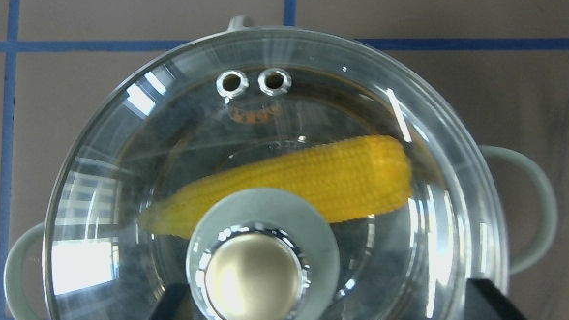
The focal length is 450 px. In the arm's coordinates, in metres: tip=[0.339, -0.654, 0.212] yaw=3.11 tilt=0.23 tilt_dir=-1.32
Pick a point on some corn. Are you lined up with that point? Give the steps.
Corn: pixel (352, 178)
Spot straight below the gripper: (325, 271)
Offset right in the image ≈ 0.018 m
Offset up in the image ≈ 0.041 m
Image right, in the arm's axes = (cos(yaw), sin(yaw)) = (cos(3.11), sin(3.11)) = (-1.000, 0.032)
Image up, in the arm's axes = (-sin(yaw), cos(yaw)) = (-0.032, -1.000)
Move = offset right * image right + offset up * image up = 0.018 * (-1.000, 0.032) + 0.041 * (-0.032, -1.000) = (-0.019, -0.040) m
Goal = tip + move = (0.339, -0.654) + (-0.019, -0.040) = (0.320, -0.694) m
Length of the move = sqrt((-0.019)^2 + (-0.040)^2) = 0.044 m
Lined up (within 0.02 m)? 0.044 >= 0.02, so no
